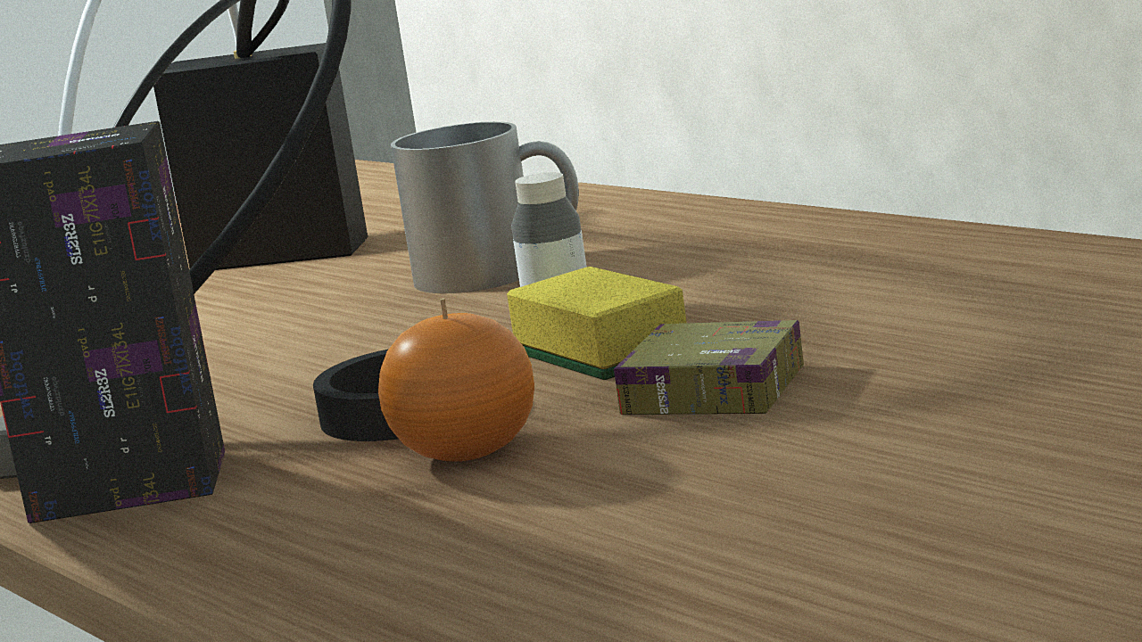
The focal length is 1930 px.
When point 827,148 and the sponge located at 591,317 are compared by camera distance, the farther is point 827,148.
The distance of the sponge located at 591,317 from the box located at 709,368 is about 10 centimetres.
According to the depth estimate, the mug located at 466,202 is 129 centimetres from the camera.
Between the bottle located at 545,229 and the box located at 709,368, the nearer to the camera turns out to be the box.
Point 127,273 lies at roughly 95 centimetres from the camera.
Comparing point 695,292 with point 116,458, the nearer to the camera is point 116,458.
